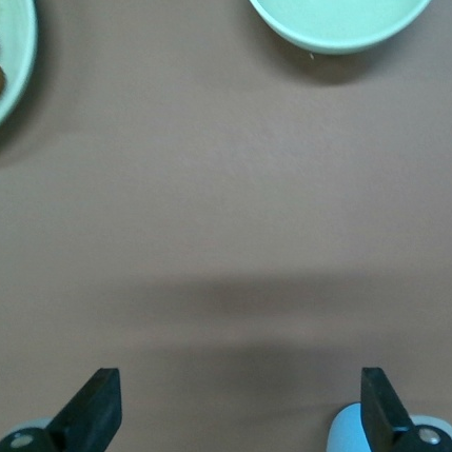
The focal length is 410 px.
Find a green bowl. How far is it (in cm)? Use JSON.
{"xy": [333, 10], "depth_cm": 29.7}
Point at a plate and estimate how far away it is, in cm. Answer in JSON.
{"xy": [7, 2], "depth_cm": 30.4}
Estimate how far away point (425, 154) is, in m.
0.310
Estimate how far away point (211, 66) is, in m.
0.310
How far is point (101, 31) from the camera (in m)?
0.310
